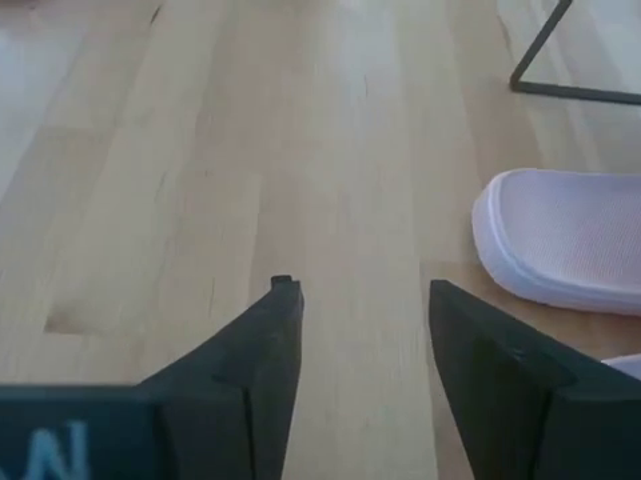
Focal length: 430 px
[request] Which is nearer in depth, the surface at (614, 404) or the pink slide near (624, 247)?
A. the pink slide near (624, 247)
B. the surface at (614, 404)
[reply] B. the surface at (614, 404)
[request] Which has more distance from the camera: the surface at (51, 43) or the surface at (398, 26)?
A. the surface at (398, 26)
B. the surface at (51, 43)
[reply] A. the surface at (398, 26)
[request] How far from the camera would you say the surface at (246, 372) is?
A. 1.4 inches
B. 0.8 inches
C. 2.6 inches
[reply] C. 2.6 inches
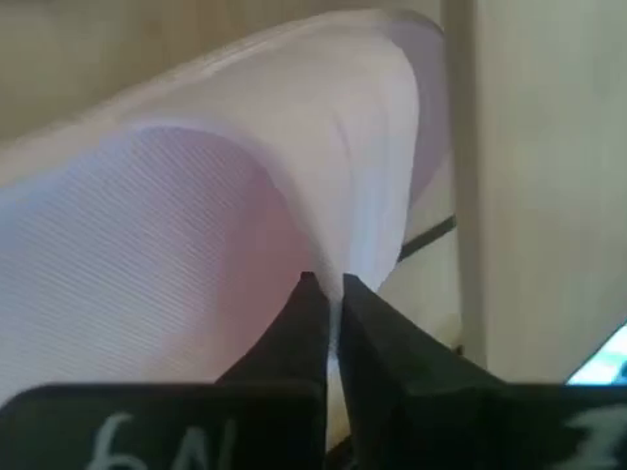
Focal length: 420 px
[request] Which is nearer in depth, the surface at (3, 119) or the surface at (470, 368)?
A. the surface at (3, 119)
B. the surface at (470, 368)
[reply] B. the surface at (470, 368)
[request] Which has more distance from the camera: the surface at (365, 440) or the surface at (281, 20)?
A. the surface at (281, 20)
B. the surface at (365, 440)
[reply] A. the surface at (281, 20)
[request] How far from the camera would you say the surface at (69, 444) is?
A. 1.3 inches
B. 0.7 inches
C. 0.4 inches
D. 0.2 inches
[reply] A. 1.3 inches
